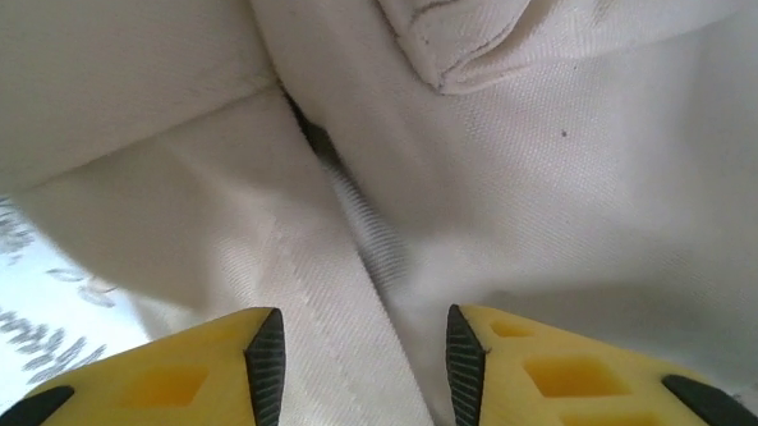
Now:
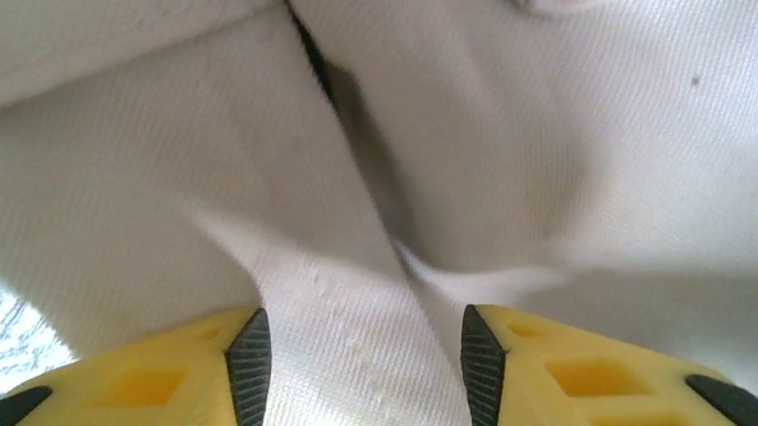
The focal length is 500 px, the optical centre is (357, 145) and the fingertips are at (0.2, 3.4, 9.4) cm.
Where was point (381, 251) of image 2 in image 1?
[355, 267]
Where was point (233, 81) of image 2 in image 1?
[242, 139]
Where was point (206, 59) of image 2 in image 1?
[224, 124]
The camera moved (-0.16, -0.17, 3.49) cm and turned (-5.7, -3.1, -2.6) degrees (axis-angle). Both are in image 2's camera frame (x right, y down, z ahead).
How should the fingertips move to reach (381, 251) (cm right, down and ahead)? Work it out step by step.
In image 1: (355, 267)
Lens distortion: small
With the camera's turn undone = (355, 267) rotated by (5.7, 3.1, 2.6) degrees = (378, 216)
Disparity in y = 216 − 251 = -35 px
Pixels from centre = 216 − 145 = 71 px
Depth = (focal length × move down − pixels from centre × move ahead) / disparity = (500 × (-0.17) − 71 × 3.49) / (-35) = (-85 − 247.79) / (-35) = -332.79 / (-35) = 9.5 cm
Right of the camera = (x − centre x) × depth / focal length = (381 − 357) × 9.5 / 500 = 0.5 cm
Down from the camera = (y − centre y) × depth / focal length = (251 − 145) × 9.5 / 500 = 2.0 cm
Offset = (right, down, depth) − fingertips = (0.5, 2.0, 9.5) − (0.2, 3.4, 9.4) = (0.3, -1.4, 0.1) cm
Between the fingers? maybe
